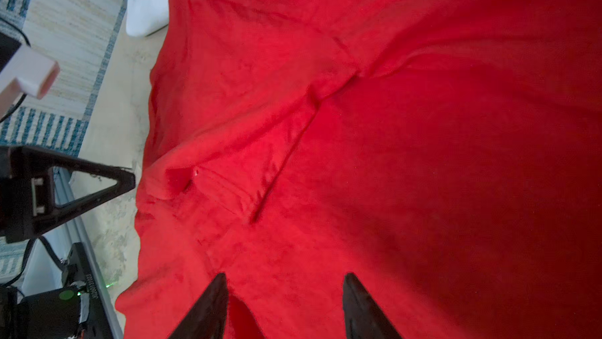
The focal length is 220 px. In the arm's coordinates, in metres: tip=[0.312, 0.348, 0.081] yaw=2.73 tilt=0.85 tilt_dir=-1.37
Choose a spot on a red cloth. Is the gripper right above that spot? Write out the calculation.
Red cloth: at (379, 108)
Spot straight below the gripper: (332, 262)
Gap right in the image ≈ 0.035 m
Gap up in the image ≈ 0.086 m
Image right, in the arm's axes = (cos(yaw), sin(yaw)) = (cos(2.73), sin(2.73)) = (-0.916, 0.400)
Image up, in the arm's axes = (-sin(yaw), cos(yaw)) = (-0.400, -0.916)
Move = gap right × image right + gap up × image up = 0.035 × (-0.916, 0.400) + 0.086 × (-0.400, -0.916) = (-0.066, -0.065) m
Goal = tip + move = (0.312, 0.348) + (-0.066, -0.065) = (0.246, 0.283) m
Distance to move = √((-0.066)² + (-0.065)²) = 0.093 m
Lined up (within 0.02 m)? 0.093 ≥ 0.02, so no
